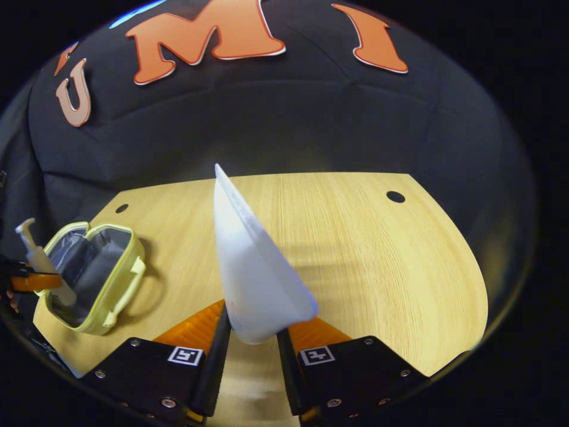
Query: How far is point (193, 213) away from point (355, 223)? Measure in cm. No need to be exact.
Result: 38 centimeters.
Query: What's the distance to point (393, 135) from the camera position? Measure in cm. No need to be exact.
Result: 42 centimeters.
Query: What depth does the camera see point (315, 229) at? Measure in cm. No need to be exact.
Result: 39 centimeters.
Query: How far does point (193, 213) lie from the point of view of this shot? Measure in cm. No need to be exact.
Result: 44 centimeters.
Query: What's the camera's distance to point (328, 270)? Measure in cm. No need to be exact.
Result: 31 centimeters.
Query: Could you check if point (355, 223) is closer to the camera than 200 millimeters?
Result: No.
